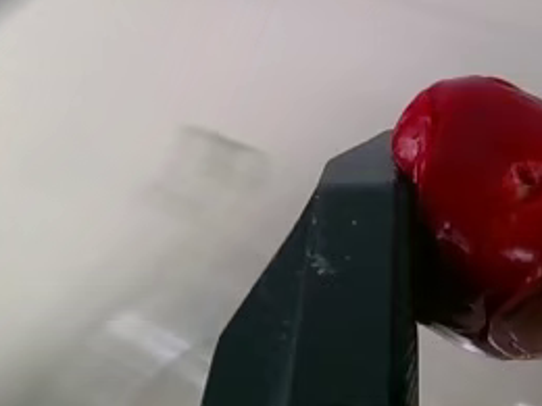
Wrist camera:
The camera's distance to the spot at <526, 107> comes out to 76 mm.
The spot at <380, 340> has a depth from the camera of 60 mm.
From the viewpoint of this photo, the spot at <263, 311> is 67 mm away.
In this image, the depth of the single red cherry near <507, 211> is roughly 72 mm.
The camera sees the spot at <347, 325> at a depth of 62 mm.
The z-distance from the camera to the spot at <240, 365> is 64 mm.
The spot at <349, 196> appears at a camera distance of 73 mm.
